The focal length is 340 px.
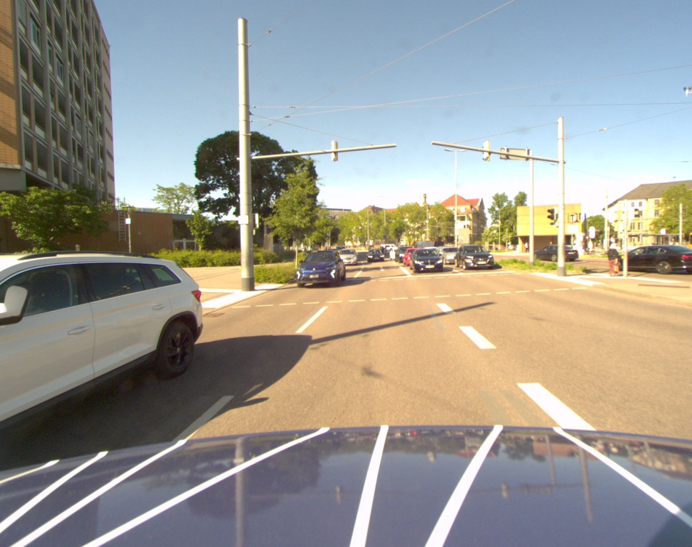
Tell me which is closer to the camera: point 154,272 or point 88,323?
point 88,323

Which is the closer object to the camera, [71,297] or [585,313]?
[71,297]

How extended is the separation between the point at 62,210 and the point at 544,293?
33.2 meters

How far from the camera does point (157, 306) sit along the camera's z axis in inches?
180

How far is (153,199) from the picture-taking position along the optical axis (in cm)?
8403

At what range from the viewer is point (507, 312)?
8.34 meters

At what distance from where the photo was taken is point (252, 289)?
14160 mm

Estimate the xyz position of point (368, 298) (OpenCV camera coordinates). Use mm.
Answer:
(885, 872, 11728)

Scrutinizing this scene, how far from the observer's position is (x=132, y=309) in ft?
13.8

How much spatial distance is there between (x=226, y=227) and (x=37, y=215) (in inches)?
1375

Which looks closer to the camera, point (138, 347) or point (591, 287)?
point (138, 347)

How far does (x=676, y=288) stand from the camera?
9.84m

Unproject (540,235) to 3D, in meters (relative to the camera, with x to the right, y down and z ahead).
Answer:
(30.80, -5.98, 49.33)

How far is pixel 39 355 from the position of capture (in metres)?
3.14

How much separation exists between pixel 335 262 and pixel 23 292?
1247cm

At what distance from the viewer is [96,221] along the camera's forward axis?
1136 inches

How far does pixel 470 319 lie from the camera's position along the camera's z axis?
300 inches

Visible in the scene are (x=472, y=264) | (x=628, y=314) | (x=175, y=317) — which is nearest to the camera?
(x=175, y=317)

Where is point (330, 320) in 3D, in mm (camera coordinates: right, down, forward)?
(-325, 1164, 8631)

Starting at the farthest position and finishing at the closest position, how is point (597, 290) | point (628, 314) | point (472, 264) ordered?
point (472, 264), point (597, 290), point (628, 314)

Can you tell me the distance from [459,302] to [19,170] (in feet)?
110

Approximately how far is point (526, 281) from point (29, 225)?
32054mm

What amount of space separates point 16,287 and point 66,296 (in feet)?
1.16
